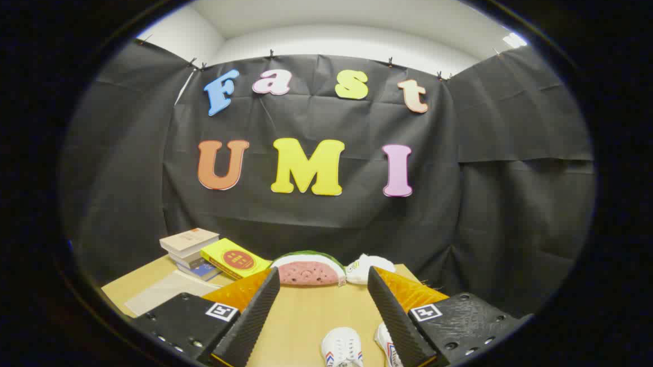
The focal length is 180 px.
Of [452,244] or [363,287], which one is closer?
[363,287]

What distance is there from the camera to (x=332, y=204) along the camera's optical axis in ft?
3.00

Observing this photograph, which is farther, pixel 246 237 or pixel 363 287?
pixel 246 237

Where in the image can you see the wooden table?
(303, 331)

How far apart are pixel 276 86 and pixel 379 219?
109.8 centimetres

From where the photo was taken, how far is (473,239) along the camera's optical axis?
708 mm

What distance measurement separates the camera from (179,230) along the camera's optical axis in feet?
2.77

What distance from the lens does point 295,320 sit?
14.33 inches

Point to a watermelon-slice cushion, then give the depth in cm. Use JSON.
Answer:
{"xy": [308, 269], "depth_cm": 58.0}

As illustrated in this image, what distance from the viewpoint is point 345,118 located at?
0.94m

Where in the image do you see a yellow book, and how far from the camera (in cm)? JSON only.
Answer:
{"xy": [234, 259], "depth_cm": 59.2}

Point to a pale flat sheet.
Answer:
(163,292)

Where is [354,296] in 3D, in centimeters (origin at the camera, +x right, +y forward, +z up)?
(9.4, 50.9, -45.2)

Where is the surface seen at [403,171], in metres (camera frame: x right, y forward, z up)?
(0.419, 0.921, 0.077)

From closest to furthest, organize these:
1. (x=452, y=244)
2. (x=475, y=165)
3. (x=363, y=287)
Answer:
1. (x=363, y=287)
2. (x=475, y=165)
3. (x=452, y=244)

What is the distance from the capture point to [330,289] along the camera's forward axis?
55.9cm

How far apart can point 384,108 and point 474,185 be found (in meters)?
0.74

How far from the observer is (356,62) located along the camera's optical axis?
0.94 m

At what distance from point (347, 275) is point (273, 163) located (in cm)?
72.1

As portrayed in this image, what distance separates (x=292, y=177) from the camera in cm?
92.8

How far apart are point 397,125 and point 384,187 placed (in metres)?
0.43
